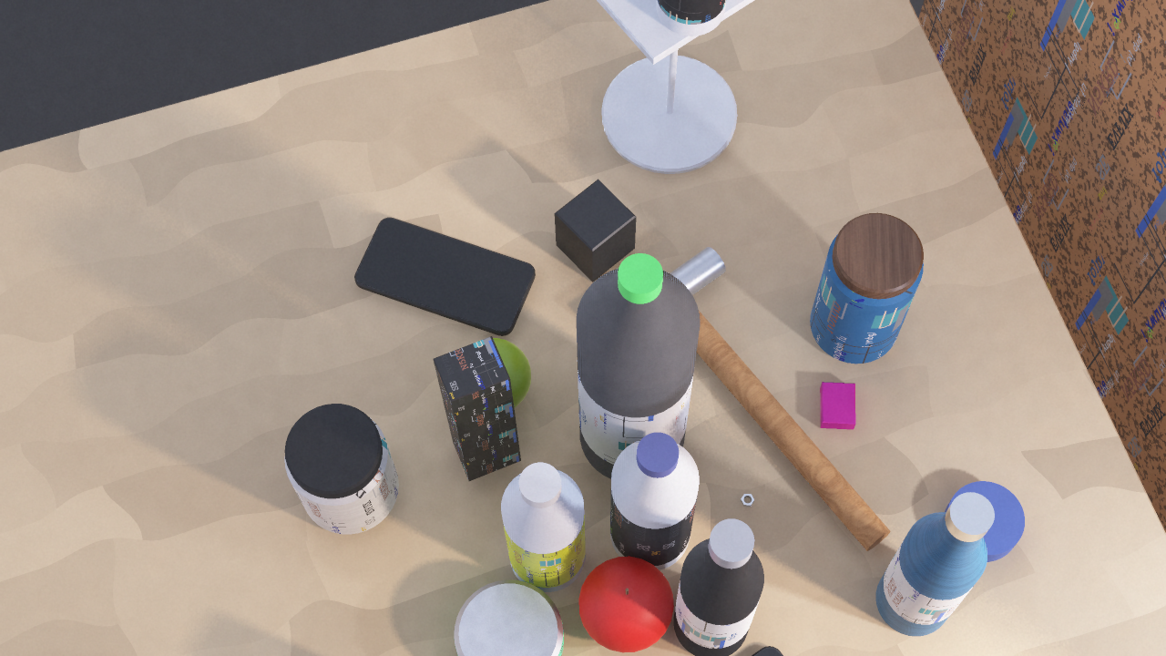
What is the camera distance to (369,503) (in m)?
1.308

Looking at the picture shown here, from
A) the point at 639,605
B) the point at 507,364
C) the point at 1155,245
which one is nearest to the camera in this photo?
the point at 639,605

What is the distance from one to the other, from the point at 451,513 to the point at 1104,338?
0.675 metres

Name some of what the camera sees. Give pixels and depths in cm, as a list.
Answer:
- jar (866, 288): 128.9 cm

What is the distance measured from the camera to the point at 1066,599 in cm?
133.6

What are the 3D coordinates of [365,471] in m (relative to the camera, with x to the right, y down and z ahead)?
(-0.166, 0.110, 1.275)

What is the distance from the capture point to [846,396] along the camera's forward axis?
1.391 meters

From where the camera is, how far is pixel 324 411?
1295 millimetres

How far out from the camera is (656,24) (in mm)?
1212

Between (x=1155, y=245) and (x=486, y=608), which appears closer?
(x=486, y=608)

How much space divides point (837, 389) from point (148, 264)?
60.7 centimetres

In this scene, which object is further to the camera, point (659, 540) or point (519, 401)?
point (519, 401)

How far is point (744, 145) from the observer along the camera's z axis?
1505 mm

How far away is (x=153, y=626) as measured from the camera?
1334 mm

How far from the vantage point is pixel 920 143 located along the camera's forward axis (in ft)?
4.934

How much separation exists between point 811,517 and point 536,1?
1133mm

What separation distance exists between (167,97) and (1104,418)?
4.443ft

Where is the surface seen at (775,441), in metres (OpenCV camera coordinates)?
(0.159, 0.093, 1.375)
